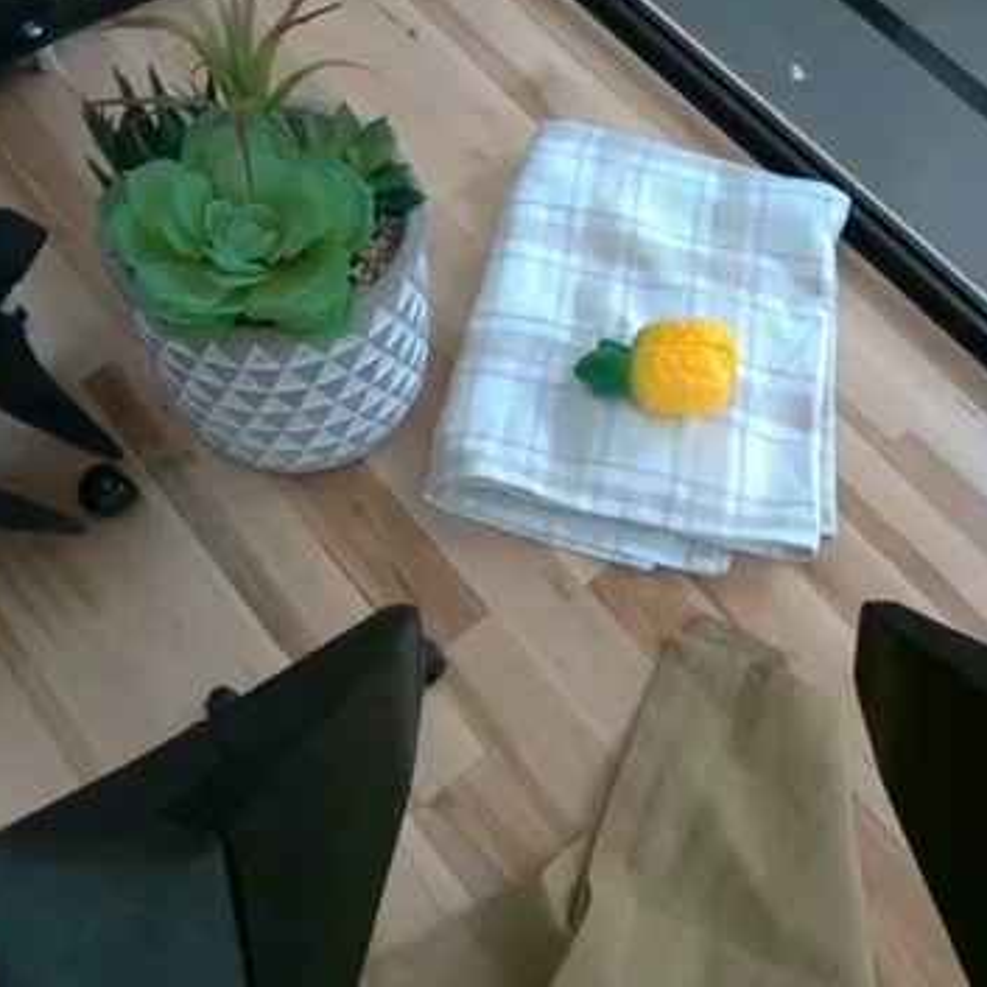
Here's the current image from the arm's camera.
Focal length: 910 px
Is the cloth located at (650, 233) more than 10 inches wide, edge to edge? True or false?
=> false
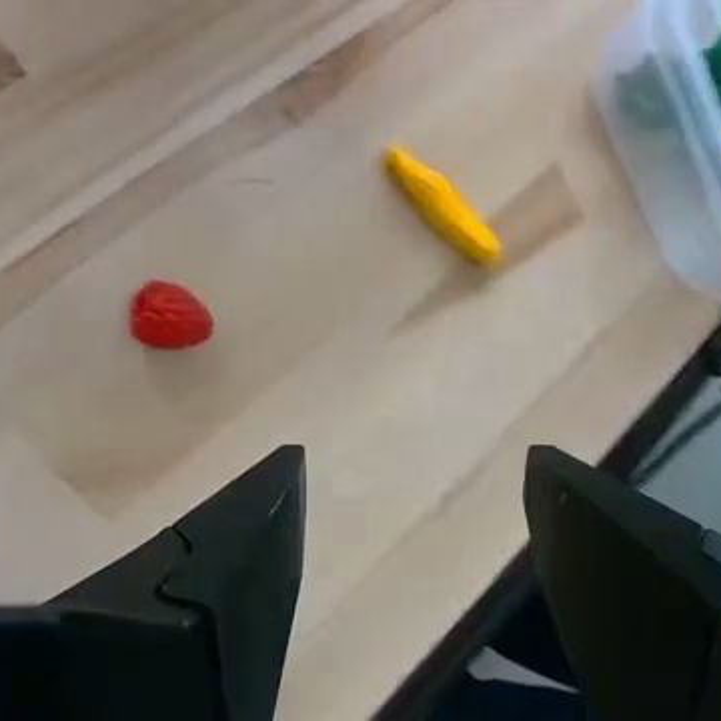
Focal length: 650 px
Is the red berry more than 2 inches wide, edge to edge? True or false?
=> false
